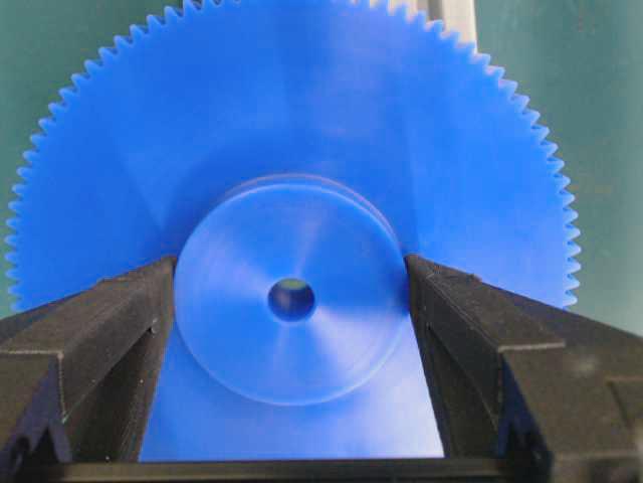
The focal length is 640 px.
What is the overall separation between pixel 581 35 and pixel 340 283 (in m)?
0.140

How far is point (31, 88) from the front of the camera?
0.811 feet

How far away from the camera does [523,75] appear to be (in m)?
0.236

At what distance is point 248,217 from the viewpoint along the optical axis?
0.160 metres

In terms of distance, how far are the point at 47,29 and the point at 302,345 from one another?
0.527ft

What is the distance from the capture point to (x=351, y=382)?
0.172 metres

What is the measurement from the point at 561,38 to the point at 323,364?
0.150 metres

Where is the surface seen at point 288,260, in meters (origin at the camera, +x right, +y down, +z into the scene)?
(-0.005, 0.006, 0.163)

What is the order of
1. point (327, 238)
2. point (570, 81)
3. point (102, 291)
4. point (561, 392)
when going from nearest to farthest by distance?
point (561, 392) < point (102, 291) < point (327, 238) < point (570, 81)

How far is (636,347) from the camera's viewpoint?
95 millimetres

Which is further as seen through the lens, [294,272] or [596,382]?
[294,272]

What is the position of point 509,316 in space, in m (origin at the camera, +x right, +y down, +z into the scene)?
(0.034, 0.013, 0.109)

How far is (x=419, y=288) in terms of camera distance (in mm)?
143

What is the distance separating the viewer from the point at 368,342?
16.9 centimetres

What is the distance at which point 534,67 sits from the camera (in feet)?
0.771

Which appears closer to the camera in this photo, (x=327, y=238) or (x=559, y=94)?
(x=327, y=238)

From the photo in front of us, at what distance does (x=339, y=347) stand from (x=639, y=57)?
16.0 centimetres

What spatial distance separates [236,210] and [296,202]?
15mm

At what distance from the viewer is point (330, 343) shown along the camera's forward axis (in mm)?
170

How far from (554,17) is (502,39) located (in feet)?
0.063

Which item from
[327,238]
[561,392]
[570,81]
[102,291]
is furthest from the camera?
[570,81]

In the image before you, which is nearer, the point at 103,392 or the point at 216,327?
the point at 103,392

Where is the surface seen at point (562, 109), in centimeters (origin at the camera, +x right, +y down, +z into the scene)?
(9.5, -4.8, 23.9)
